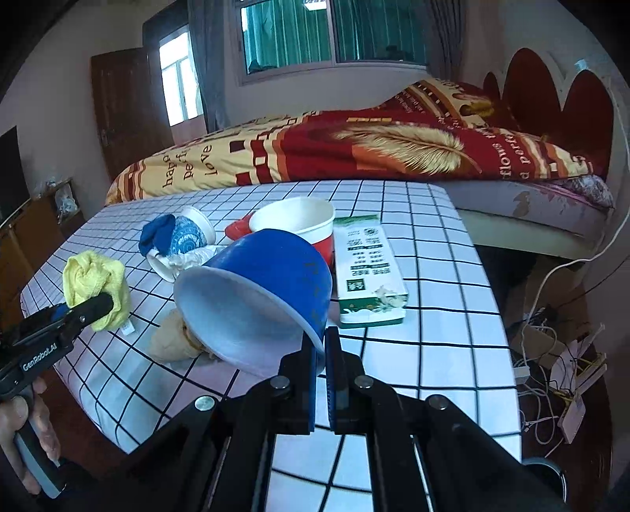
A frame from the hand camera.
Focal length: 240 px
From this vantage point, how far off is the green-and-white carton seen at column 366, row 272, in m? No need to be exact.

Close to 0.19 metres.

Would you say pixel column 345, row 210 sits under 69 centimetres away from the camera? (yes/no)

Yes.

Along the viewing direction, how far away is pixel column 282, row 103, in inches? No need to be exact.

Pixel column 282, row 103 sits about 65 inches away.

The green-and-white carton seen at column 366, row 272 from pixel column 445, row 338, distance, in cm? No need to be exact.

Somewhere around 9 centimetres.

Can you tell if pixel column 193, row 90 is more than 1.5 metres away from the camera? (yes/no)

Yes.

